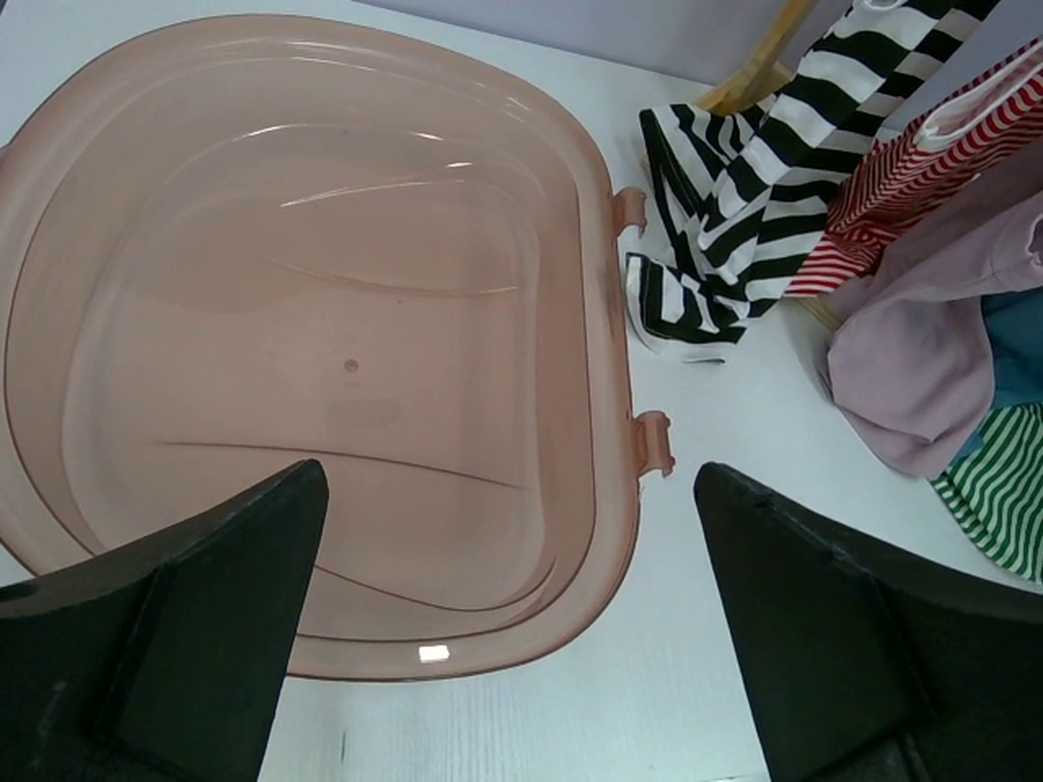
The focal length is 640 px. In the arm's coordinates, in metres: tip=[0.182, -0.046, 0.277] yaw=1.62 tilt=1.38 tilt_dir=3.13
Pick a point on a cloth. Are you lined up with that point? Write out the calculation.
Cloth: pixel (990, 118)
Where the gripper would land, going straight down: (399, 621)
Offset right in the picture: about 0.329 m
Offset up in the picture: about 0.302 m
Picture right, in the arm's axes = (cos(yaw), sin(yaw)) = (cos(1.62), sin(1.62)) = (-0.049, 0.999)
Picture up, in the arm's axes = (-sin(yaw), cos(yaw)) = (-0.999, -0.049)
Move = offset right * picture right + offset up * picture up = 0.329 * (-0.049, 0.999) + 0.302 * (-0.999, -0.049) = (-0.318, 0.314) m
Target = tip + move = (0.182, -0.046) + (-0.318, 0.314) = (-0.136, 0.268) m
Distance to move = sqrt((-0.318)^2 + 0.314^2) = 0.447 m
Lined up (within 0.02 m)? 0.447 >= 0.02, so no
